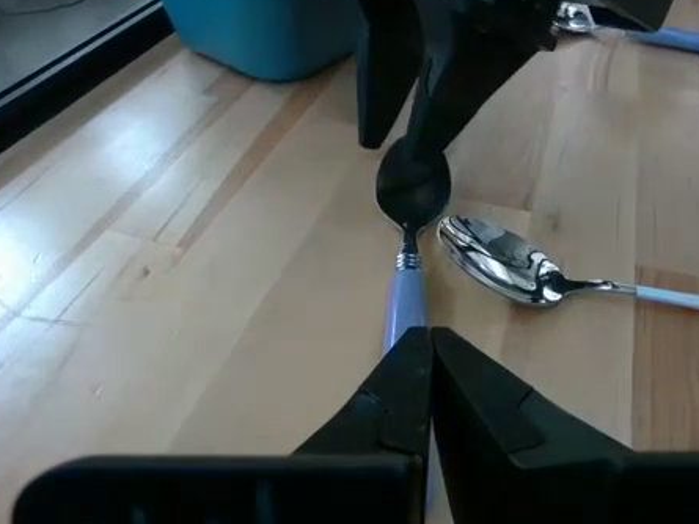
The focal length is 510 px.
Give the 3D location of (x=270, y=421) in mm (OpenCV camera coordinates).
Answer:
(-25, 51, 166)

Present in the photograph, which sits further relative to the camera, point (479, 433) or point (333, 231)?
point (333, 231)

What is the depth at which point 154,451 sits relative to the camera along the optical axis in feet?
0.534

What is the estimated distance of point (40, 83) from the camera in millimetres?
305

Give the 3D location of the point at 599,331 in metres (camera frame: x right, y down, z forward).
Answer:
(0.090, 0.025, 0.178)

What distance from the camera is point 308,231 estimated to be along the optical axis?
22.6 centimetres

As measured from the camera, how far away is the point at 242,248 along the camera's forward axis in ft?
0.727

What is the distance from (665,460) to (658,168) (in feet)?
0.816

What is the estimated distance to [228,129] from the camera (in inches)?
11.32

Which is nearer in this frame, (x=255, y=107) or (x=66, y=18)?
(x=255, y=107)

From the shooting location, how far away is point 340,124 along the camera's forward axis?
0.926 ft

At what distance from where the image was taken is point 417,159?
21.7 cm

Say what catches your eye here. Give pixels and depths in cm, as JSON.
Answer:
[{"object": "handle", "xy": [406, 298], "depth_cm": 18.4}]

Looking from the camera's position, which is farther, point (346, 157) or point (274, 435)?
point (346, 157)

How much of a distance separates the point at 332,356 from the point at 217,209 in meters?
0.100

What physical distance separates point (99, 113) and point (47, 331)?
0.161 metres

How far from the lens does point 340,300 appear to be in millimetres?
198

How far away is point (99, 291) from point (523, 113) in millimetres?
229
